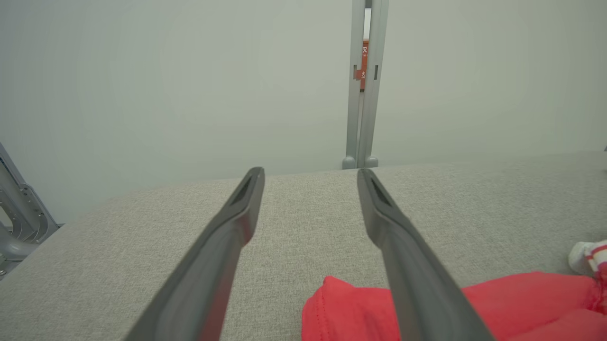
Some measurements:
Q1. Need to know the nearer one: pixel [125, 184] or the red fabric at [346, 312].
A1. The red fabric at [346, 312]

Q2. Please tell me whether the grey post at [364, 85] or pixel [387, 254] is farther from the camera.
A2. The grey post at [364, 85]

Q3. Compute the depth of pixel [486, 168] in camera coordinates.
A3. ~377 mm

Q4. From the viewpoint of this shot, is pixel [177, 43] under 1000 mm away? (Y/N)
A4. Y

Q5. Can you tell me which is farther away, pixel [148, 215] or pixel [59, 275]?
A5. Pixel [148, 215]

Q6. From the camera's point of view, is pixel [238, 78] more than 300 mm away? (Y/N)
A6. Y

